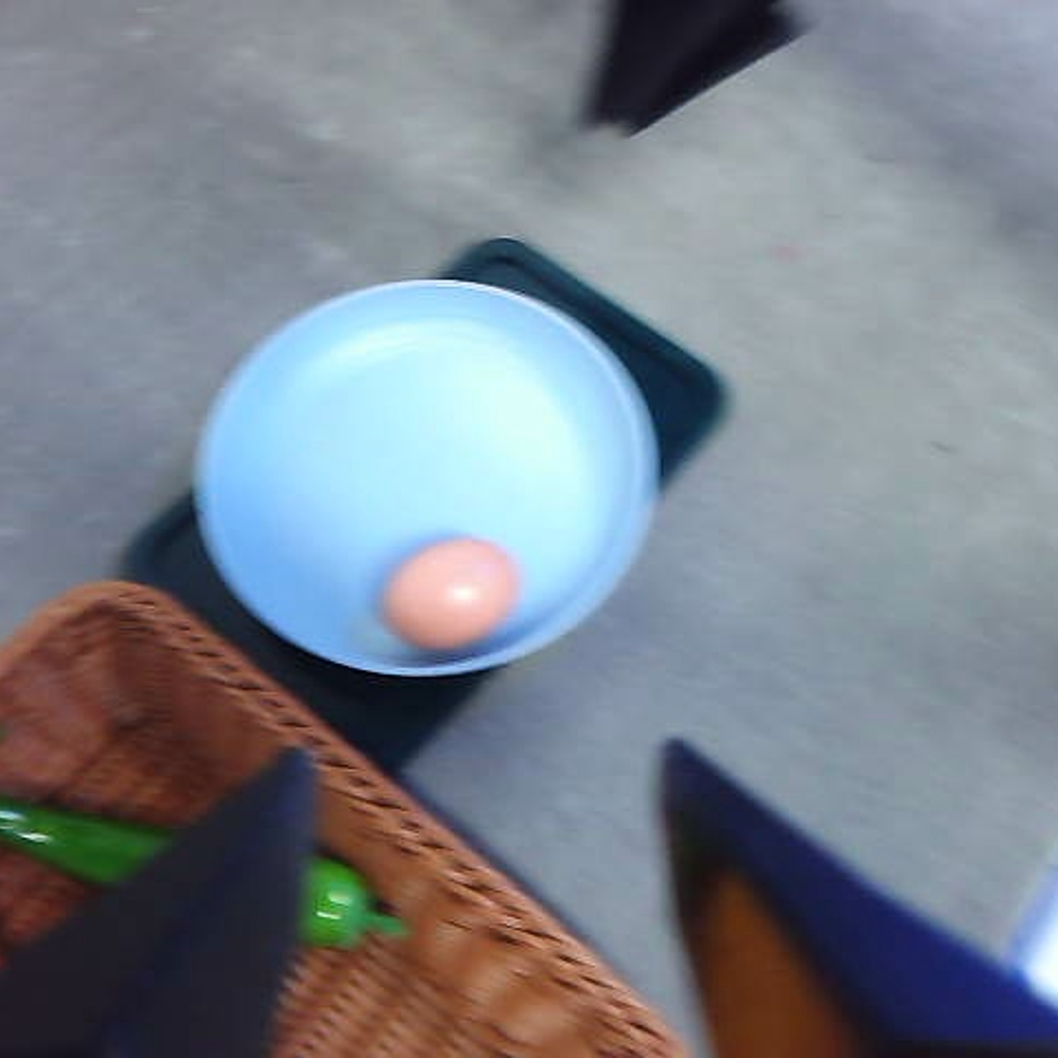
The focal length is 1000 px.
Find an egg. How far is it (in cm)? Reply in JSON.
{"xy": [450, 596], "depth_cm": 41.3}
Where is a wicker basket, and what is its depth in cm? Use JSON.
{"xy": [131, 715], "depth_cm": 42.1}
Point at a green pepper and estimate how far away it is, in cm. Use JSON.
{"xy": [98, 849], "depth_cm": 37.0}
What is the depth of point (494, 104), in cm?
60.4
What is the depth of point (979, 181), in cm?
56.5
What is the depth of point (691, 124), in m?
0.592
